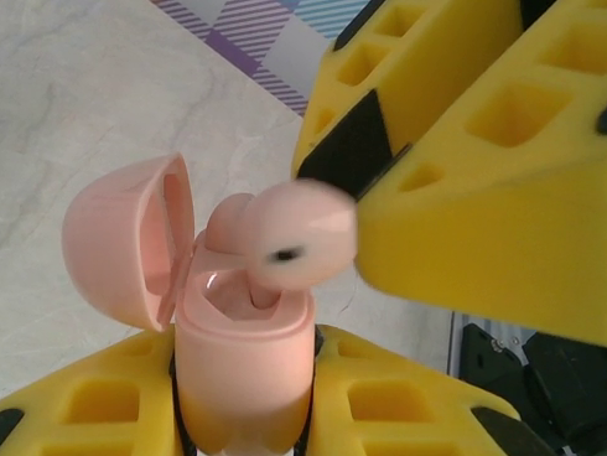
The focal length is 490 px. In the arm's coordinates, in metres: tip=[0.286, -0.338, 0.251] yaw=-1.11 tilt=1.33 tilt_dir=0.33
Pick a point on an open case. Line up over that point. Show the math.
Open case: pixel (237, 369)
Spot straight below the gripper: (246, 356)
Error right in the image ≈ -0.014 m
Error up in the image ≈ -0.017 m
Image right, in the arm's axes = (cos(yaw), sin(yaw)) = (cos(-1.11), sin(-1.11)) = (0.445, -0.896)
Image up, in the arm's axes = (-sin(yaw), cos(yaw)) = (0.896, 0.445)
Move = error right · image right + error up · image up = -0.014 · (0.445, -0.896) + (-0.017) · (0.896, 0.445) = (-0.021, 0.005) m
New position = tip + move = (0.286, -0.338) + (-0.021, 0.005) = (0.265, -0.333) m
Distance to move = √((-0.021)² + 0.005²) = 0.022 m
Lined up before the move (within 0.02 m)? 0.022 ≥ 0.02, so no
